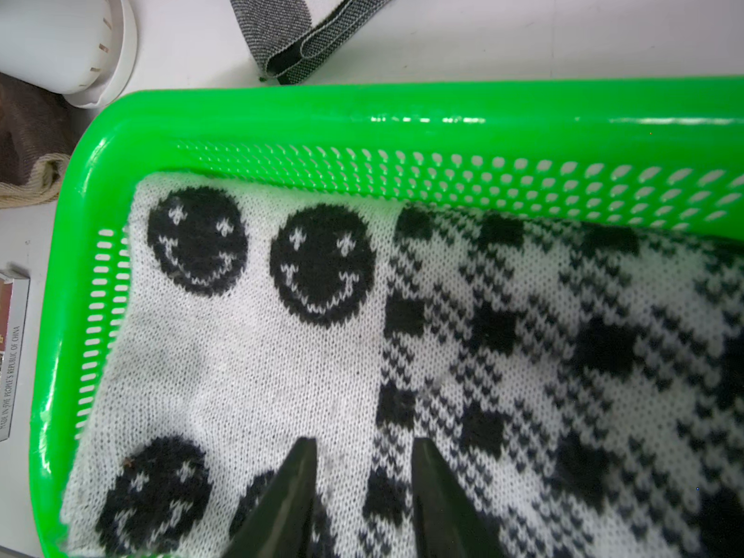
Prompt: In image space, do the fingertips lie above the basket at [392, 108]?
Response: no

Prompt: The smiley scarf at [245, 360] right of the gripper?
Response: no

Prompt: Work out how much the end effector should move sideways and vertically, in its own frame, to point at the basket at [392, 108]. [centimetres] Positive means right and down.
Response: (1.3, -8.7)

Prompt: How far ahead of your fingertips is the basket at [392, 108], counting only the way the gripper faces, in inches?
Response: 2.7

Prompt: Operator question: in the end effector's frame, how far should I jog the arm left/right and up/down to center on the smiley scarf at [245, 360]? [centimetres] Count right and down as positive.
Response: (-6.3, 3.1)

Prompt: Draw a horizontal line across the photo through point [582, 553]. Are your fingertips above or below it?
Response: above

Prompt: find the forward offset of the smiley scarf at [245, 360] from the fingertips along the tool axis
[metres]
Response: 0.076

